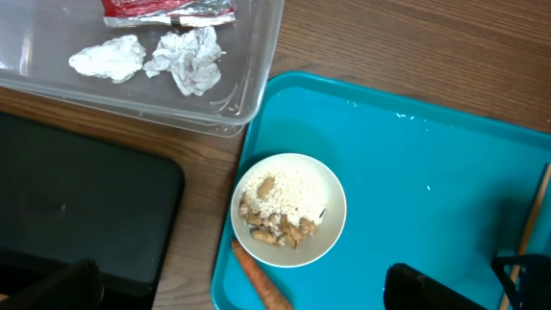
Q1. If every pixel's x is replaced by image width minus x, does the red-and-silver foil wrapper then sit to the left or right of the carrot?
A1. Right.

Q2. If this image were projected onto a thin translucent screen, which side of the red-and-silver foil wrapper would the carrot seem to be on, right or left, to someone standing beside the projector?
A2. Right.

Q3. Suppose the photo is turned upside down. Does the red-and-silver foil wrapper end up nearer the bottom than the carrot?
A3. Yes.

